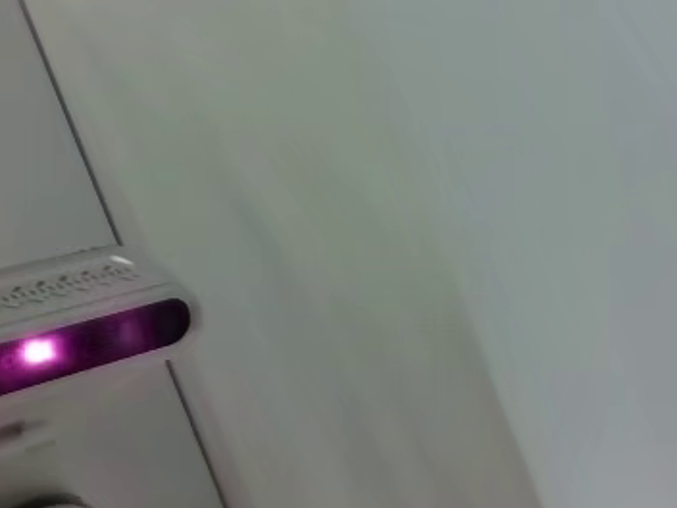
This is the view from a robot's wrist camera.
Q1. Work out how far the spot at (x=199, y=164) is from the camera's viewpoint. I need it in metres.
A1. Estimated at 1.309 metres.

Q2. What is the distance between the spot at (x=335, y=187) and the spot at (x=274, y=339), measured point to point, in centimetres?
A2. Around 31.0 centimetres, point to point.

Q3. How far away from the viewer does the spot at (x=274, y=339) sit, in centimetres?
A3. The camera is 128.7 centimetres from the spot at (x=274, y=339).

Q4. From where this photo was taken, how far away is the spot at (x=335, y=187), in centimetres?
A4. I'd estimate 102.7 centimetres.

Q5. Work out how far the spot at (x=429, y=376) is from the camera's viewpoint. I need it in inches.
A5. Roughly 39.4 inches.

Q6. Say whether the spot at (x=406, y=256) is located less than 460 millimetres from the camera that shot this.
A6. No

